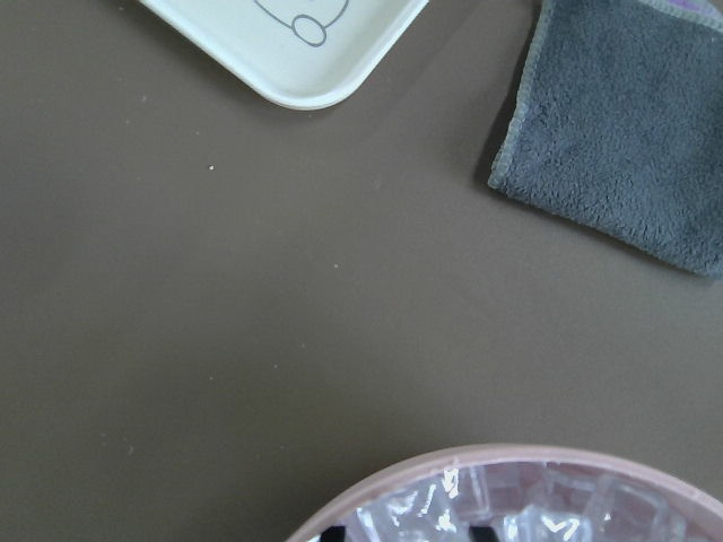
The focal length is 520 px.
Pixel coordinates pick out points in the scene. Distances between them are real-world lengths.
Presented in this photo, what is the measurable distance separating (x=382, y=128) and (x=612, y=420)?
0.17 m

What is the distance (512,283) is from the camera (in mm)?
247

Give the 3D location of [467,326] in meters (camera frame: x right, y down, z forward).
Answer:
(0.049, 0.027, 0.244)

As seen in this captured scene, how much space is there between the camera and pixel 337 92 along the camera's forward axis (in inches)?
9.52

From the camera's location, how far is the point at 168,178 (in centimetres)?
24.6

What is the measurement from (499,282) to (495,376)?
44 millimetres

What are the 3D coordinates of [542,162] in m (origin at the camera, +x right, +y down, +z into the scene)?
(0.082, -0.049, 0.237)

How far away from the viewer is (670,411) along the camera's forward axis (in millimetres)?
243

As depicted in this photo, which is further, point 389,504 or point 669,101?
point 669,101

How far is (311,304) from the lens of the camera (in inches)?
9.58

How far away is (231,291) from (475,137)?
13.8cm

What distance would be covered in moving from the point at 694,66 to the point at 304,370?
9.25 inches

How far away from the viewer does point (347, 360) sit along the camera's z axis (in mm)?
241

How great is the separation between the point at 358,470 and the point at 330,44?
0.20 m

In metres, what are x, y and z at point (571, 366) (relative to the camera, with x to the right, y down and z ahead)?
(0.097, 0.045, 0.244)

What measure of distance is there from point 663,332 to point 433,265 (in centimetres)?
11.4

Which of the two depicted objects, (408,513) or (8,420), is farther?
(8,420)

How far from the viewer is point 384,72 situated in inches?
10.01

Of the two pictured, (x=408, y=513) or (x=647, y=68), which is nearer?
(x=408, y=513)

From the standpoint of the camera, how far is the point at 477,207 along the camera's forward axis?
0.818ft

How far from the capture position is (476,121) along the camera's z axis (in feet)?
0.83
